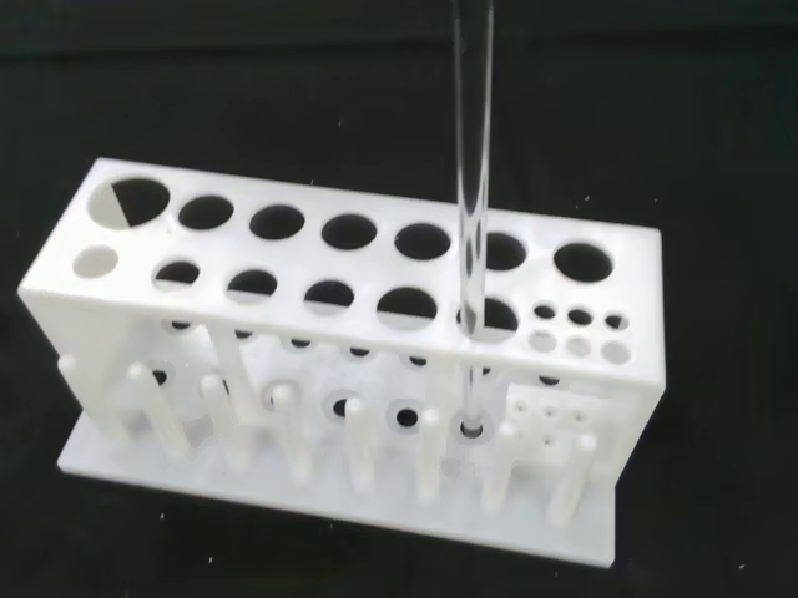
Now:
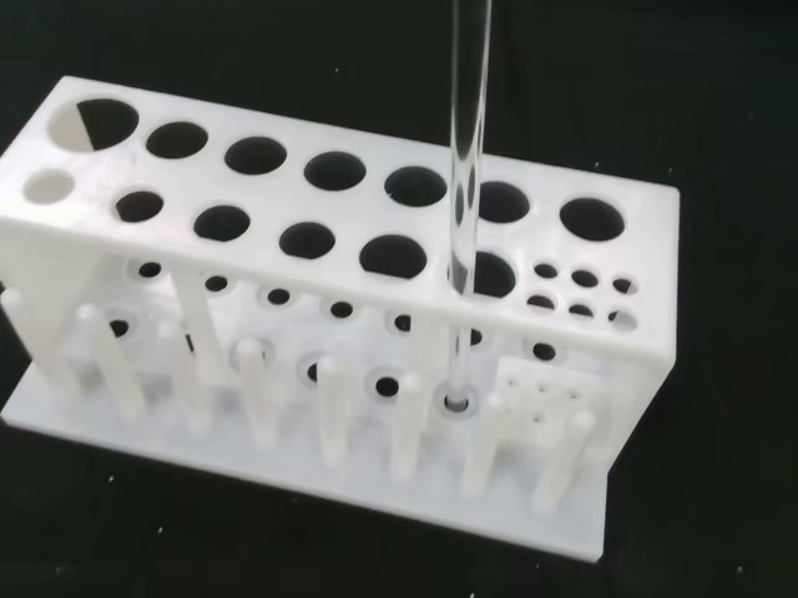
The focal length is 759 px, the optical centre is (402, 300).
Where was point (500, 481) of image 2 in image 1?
[517, 498]
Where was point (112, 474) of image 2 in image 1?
[163, 511]
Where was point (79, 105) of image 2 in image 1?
[113, 185]
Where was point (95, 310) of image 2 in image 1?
[144, 368]
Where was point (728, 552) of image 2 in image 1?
[728, 551]
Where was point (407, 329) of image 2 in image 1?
[421, 364]
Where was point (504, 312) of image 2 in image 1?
[509, 352]
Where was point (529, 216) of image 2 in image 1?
[526, 262]
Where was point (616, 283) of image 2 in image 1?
[608, 320]
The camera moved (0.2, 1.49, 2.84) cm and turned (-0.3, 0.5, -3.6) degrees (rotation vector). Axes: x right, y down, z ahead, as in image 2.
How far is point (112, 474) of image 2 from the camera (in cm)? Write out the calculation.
Match in image 1: (163, 511)
Lens distortion: small
With the camera's turn undone = (163, 511) rotated by (0.3, -0.5, 3.6) degrees = (143, 492)
Parallax in x = 143 − 112 = 31 px
Pixels from centre = 143 − 402 = -259 px
Depth = (focal length × move right − pixels from centre × move ahead) ÷ parallax = (759 × 0.2 − (-259) × 2.84) ÷ 31 = (151.8 − (-735.56)) ÷ 31 = 887.36 ÷ 31 = 28.6 cm
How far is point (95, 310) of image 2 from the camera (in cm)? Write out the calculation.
Match in image 1: (144, 368)
Lens distortion: small
With the camera's turn undone = (144, 368) rotated by (0.3, -0.5, 3.6) degrees = (133, 348)
Parallax in x = 133 − 95 = 38 px
Pixels from centre = 133 − 402 = -269 px
Depth = (focal length × move right − pixels from centre × move ahead) ÷ parallax = (759 × 0.2 − (-269) × 2.84) ÷ 38 = (151.8 − (-763.96)) ÷ 38 = 915.76 ÷ 38 = 24.1 cm
